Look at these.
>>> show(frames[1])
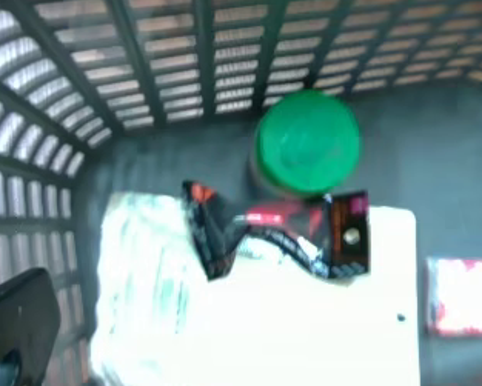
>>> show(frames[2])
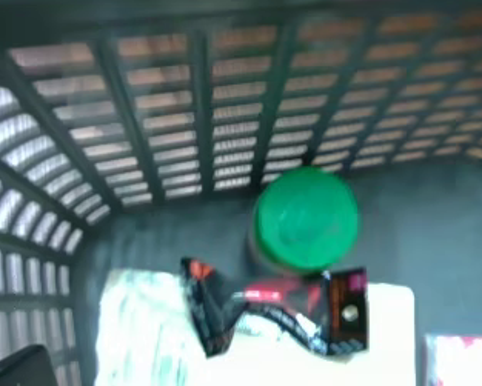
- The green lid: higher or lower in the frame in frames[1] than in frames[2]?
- Higher.
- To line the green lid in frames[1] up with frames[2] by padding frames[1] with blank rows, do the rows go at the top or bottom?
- Top.
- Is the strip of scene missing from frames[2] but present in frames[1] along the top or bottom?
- Bottom.
